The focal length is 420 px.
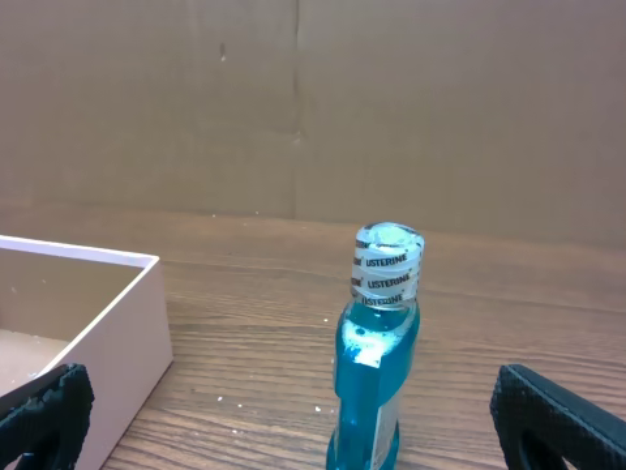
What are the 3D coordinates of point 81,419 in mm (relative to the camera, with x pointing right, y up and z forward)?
(-51, -41, 89)

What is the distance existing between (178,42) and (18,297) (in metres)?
0.372

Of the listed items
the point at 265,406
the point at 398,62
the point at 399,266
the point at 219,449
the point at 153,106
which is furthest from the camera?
the point at 153,106

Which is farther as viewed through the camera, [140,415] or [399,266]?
[140,415]

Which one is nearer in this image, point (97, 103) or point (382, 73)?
point (382, 73)

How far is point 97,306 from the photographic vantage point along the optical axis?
1.131 ft

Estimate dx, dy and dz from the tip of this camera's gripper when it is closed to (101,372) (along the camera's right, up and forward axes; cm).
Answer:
(-12.4, -5.0, 15.7)

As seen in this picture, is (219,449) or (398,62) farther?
(398,62)

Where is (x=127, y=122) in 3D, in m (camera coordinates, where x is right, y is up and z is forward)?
(-0.273, 0.166, 0.602)

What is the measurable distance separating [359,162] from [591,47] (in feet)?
0.961

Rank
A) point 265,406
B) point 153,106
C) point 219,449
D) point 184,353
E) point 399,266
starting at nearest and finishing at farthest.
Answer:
point 399,266 < point 219,449 < point 265,406 < point 184,353 < point 153,106

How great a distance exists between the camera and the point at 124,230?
0.584 m

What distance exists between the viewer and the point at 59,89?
0.592m

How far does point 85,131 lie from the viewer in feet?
2.021

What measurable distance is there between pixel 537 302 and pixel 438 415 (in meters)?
0.216

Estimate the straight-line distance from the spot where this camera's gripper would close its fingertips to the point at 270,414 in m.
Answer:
0.244

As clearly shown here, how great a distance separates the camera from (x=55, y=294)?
34.7cm

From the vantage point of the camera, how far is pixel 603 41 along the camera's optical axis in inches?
19.49

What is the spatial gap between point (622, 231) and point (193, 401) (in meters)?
0.588

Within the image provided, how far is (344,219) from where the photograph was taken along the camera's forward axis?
2.068 feet

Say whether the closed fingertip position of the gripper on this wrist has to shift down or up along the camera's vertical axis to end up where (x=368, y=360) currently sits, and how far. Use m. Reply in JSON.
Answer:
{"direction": "down", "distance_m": 0.021}

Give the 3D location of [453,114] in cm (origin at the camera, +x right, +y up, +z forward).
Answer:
(17.7, 15.4, 54.9)

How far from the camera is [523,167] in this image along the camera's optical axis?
56.8 cm

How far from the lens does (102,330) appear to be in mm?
248

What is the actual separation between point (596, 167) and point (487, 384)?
363 mm

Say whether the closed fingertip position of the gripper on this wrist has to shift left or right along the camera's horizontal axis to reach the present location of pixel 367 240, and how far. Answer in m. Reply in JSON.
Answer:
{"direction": "right", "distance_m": 0.031}

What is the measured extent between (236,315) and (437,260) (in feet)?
0.877
